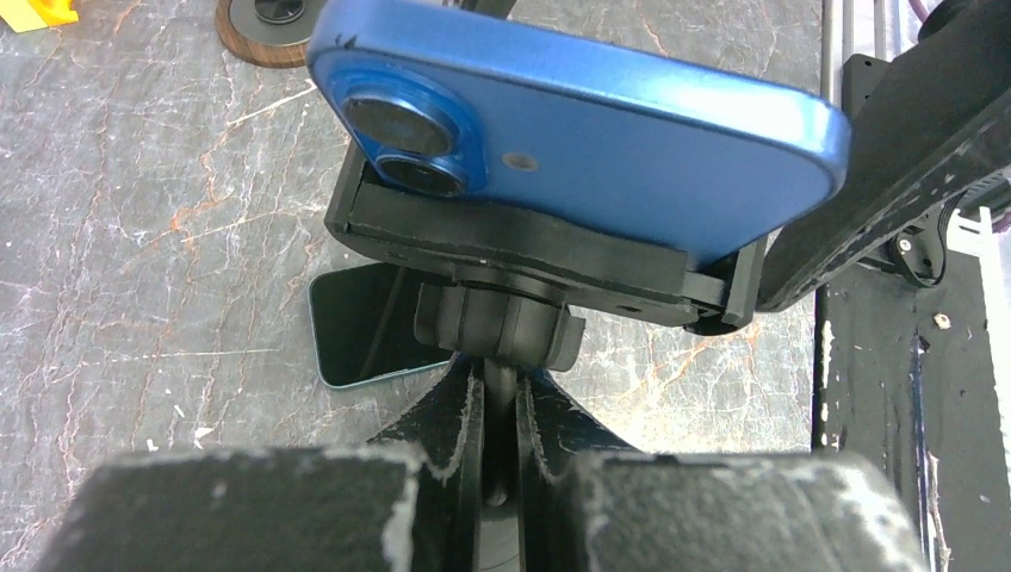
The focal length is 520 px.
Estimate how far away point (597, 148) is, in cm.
6.6
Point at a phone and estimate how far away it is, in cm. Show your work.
Position in the image: (675, 154)
Opposite edges: (310, 71), (831, 195)
Span in the image = √((831 - 310)² + (195 - 71)²) = 536 px
True span ≈ 6.6 cm
Distance = focal length × true span / span in the image = 520 × 6.6 / 536 = 6.4 cm
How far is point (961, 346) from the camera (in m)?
0.336
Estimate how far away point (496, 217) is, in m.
0.090
